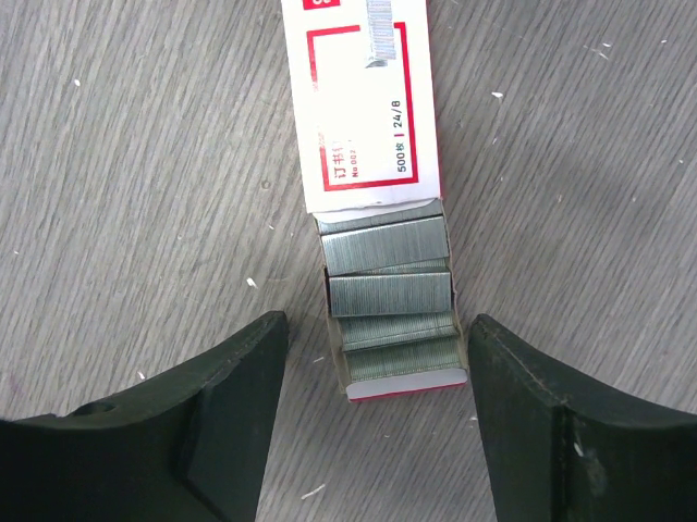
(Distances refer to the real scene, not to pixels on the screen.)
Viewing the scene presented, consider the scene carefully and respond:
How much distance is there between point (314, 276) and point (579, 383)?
0.285ft

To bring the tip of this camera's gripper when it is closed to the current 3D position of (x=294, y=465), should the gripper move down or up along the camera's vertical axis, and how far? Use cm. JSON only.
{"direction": "down", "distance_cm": 5.1}

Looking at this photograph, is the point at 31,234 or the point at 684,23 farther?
the point at 31,234

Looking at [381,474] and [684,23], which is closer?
[684,23]

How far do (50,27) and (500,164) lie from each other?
0.14m

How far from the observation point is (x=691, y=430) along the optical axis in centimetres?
4.0

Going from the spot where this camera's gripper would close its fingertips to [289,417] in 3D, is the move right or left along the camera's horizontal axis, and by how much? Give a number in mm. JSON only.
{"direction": "left", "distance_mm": 28}

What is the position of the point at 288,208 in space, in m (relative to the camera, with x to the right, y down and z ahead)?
(-0.018, -0.016, 0.148)

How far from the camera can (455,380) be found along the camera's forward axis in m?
0.15

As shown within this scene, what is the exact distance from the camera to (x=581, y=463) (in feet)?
0.21

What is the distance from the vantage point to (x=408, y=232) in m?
0.14

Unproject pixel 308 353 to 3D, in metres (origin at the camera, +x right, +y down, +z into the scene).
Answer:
(-0.013, 0.030, 0.155)

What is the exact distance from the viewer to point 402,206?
134 mm

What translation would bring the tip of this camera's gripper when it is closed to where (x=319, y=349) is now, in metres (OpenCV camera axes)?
(-0.018, 0.009, 0.006)

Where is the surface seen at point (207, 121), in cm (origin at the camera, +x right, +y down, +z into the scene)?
(-4.2, -4.2, 14.5)

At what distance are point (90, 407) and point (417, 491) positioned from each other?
11.9 cm

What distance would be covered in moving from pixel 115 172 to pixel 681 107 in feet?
0.57

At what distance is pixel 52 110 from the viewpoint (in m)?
0.15

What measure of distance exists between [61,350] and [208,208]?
0.07 m

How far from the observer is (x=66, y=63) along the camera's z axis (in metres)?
0.14

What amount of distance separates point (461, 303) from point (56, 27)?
146 mm

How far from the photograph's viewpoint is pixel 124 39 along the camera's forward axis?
0.14m

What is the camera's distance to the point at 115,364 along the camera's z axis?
16.1cm

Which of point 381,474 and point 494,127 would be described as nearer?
point 494,127

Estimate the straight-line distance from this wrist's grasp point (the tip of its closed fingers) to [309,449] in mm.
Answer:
51
